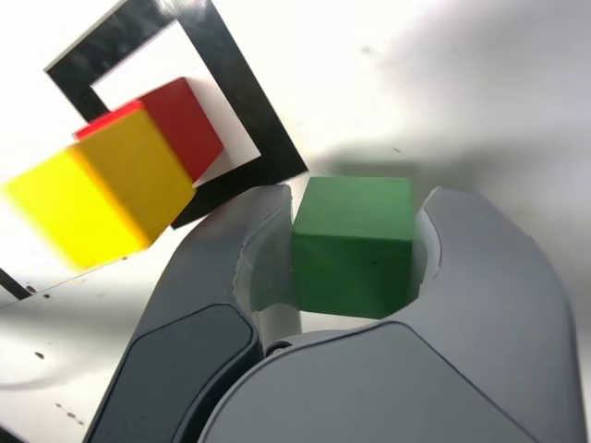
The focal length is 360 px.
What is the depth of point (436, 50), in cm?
14.4
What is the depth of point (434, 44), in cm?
14.3
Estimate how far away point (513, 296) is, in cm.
6.5
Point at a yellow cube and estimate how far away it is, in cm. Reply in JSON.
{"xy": [105, 196], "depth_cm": 11.3}
